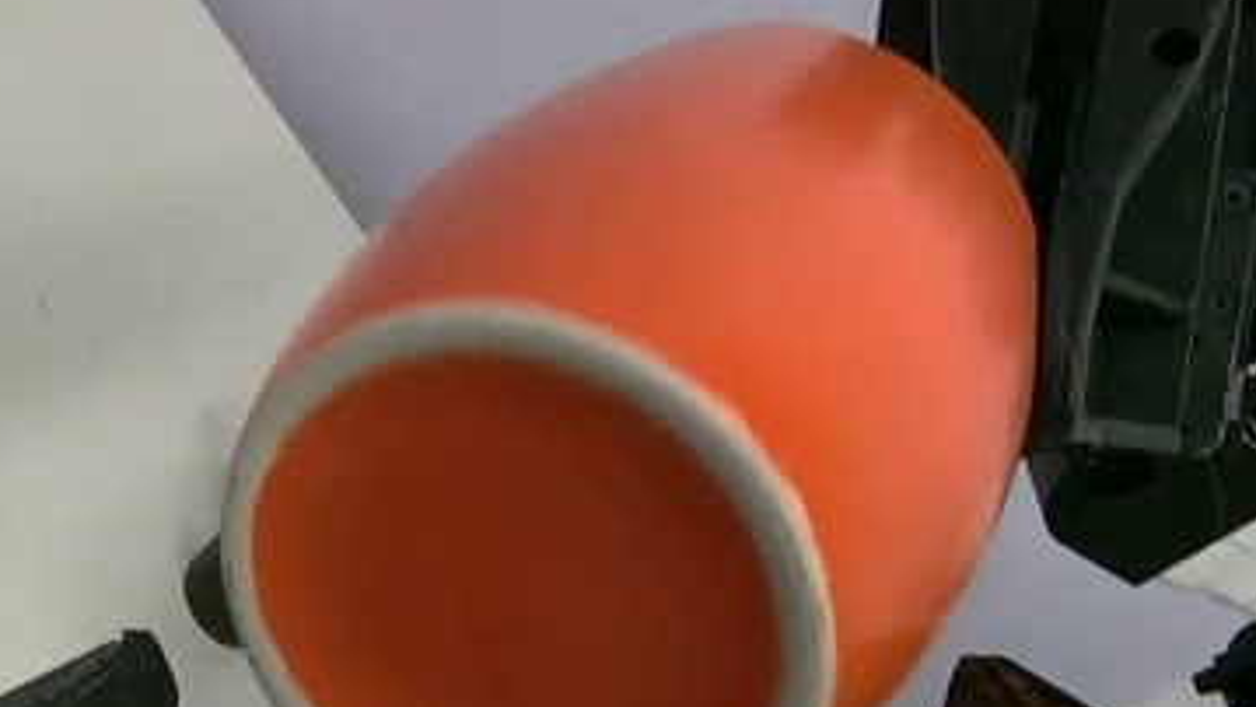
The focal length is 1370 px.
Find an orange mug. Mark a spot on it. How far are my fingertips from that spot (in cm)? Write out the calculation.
Where the fingertips would meet: at (552, 676), depth ~ 14.9 cm
Orange mug: at (624, 470), depth ~ 10.9 cm
Forward = object depth - fingertip depth = 10.9 - 14.9 = -4.0 cm
Right of the fingertips ~ 0.7 cm
Down from the fingertips ~ -2.1 cm
Distance = sqrt(forward**2 + right**2 + down**2) = sqrt((-4.0)**2 + 0.7**2 + (-2.1)**2) = 4.6 cm
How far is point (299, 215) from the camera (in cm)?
80.7
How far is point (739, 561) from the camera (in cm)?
10.9
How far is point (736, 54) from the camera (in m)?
0.167
